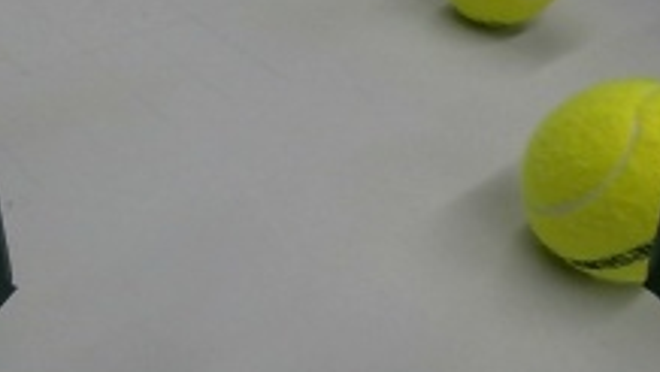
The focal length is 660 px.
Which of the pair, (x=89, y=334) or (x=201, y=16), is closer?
(x=89, y=334)

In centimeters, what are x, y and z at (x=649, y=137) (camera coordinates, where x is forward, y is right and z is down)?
(20.2, 9.6, -1.4)

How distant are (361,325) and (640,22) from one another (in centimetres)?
29.1

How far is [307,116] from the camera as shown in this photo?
11.33 inches

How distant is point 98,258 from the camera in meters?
0.215

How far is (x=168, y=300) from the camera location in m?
0.206

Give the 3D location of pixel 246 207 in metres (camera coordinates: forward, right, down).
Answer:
(0.242, -0.031, 0.008)

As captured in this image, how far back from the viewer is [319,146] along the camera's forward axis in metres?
0.273

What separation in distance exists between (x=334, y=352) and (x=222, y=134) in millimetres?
112

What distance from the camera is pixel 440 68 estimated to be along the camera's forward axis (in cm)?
33.1

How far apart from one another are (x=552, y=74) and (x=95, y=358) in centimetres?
25.8

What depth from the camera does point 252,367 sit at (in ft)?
0.628

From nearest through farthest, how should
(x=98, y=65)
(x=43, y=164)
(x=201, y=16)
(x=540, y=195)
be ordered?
1. (x=540, y=195)
2. (x=43, y=164)
3. (x=98, y=65)
4. (x=201, y=16)

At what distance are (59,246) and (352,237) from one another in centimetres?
10.1

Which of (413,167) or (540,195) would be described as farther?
(413,167)

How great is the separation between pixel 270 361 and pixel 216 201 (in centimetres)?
7.1

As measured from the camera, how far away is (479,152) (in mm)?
282

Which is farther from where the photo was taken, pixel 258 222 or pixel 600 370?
pixel 258 222

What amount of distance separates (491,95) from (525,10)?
59 millimetres

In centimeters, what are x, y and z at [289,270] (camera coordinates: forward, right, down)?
(22.1, -1.4, 2.9)

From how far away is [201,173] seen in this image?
25.2 centimetres

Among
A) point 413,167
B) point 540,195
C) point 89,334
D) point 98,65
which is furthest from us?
point 98,65

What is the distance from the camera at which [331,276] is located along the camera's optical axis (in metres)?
0.221
